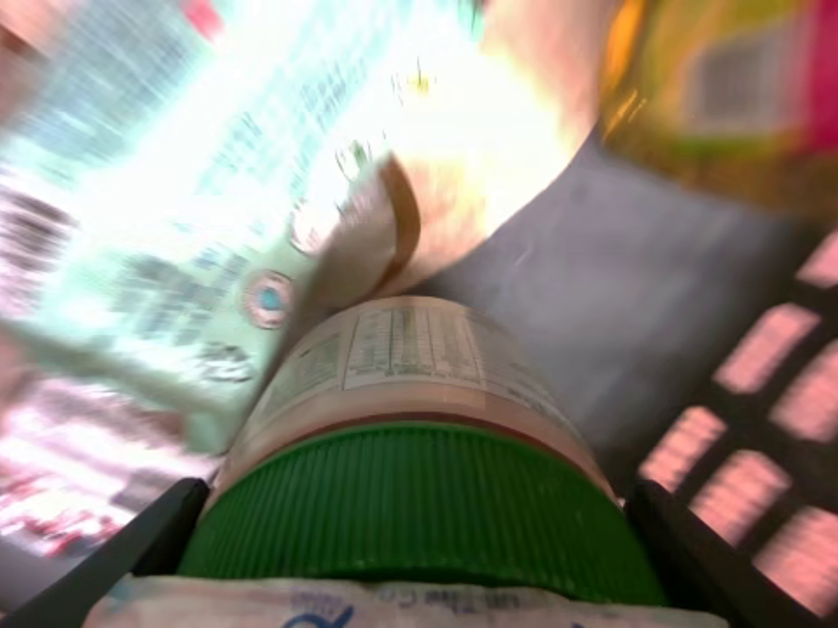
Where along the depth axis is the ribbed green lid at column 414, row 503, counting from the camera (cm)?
6.2 cm
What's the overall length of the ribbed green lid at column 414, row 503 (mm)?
52 mm
